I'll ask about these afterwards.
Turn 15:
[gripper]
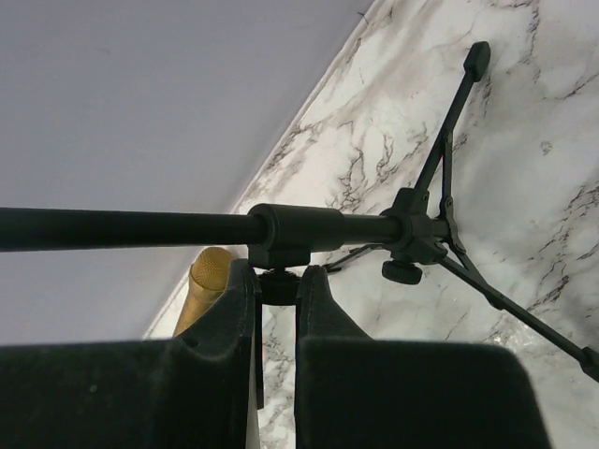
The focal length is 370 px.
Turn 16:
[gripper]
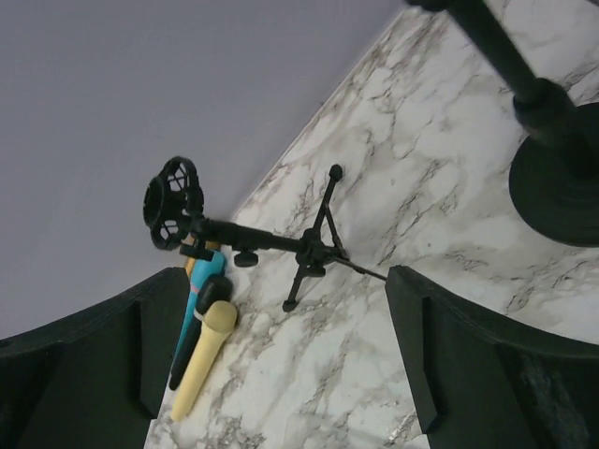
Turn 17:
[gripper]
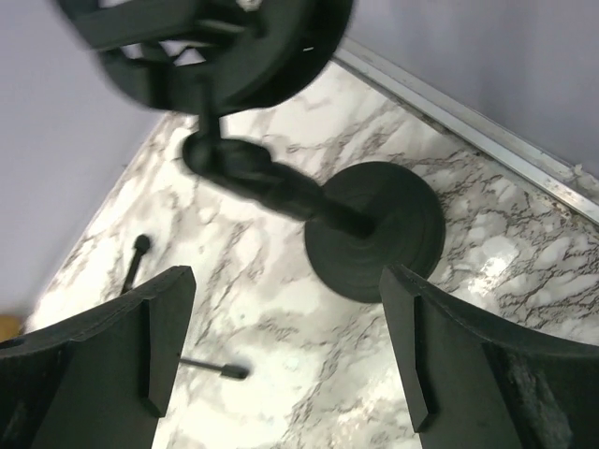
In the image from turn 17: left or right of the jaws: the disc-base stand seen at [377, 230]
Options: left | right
right
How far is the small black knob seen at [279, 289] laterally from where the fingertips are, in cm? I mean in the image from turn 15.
left: 0.1 centimeters
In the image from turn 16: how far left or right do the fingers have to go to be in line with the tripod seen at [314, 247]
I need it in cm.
right: 2.0 centimeters
